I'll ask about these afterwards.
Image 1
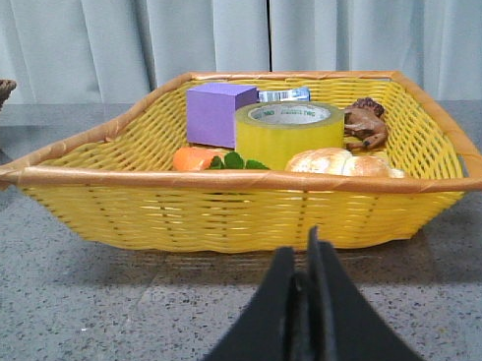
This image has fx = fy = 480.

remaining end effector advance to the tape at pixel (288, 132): 309 mm
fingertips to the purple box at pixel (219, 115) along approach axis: 399 mm
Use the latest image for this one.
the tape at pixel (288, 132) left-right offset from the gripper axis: 12 mm left
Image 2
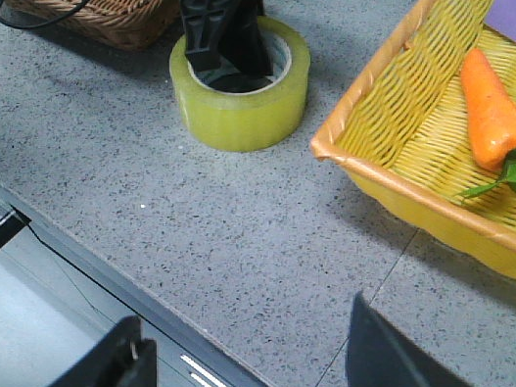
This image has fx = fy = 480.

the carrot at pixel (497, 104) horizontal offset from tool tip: 177 mm right
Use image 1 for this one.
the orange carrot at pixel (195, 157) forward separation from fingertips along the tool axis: 256 mm
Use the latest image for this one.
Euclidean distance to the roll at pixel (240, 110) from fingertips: 265 mm
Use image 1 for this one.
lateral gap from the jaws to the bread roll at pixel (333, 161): 21 mm right
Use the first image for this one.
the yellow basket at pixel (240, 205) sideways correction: 36 mm left
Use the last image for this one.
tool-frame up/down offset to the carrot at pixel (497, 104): 24 mm up
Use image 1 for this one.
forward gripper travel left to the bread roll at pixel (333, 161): 207 mm
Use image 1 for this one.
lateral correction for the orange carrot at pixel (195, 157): left
